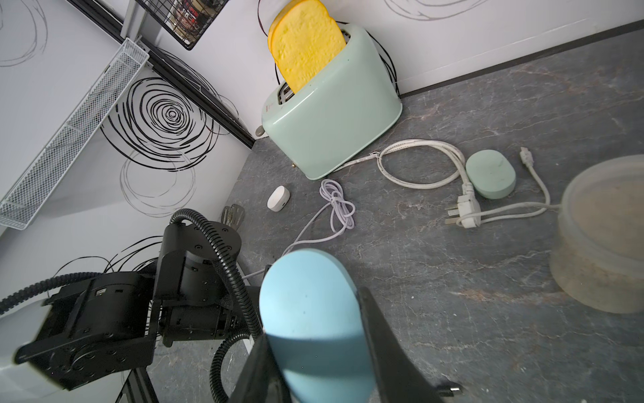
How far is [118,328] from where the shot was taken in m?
0.195

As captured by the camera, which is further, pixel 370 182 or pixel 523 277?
pixel 370 182

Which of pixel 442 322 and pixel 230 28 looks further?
pixel 230 28

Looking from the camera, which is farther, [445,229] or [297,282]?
[445,229]

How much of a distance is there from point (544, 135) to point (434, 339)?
323mm

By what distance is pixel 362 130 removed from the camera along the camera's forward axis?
18.58 inches

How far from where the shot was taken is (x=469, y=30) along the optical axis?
16.41 inches

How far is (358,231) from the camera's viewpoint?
42.4cm

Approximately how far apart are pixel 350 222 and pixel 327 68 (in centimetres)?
26.7

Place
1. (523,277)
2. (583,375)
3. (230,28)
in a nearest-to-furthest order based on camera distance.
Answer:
(583,375)
(523,277)
(230,28)

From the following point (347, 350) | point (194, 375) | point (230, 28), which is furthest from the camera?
point (230, 28)

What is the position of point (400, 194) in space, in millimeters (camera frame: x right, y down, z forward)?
(156, -9, 433)

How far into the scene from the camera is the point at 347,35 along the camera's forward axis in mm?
421

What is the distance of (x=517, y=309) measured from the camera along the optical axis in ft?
0.886

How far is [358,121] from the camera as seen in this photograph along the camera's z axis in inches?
18.05

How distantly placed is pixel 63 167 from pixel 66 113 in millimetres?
126

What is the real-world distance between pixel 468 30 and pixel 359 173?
1.030 feet

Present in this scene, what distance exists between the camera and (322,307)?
8.1cm

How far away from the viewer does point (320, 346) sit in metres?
0.077

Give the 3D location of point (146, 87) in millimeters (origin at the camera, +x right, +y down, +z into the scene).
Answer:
(-491, -295, 639)

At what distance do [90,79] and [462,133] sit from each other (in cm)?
86.1

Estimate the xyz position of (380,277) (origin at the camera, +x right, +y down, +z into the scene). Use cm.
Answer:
(9.5, 11.2, 34.9)

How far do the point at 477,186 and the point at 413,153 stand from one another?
13.6 centimetres
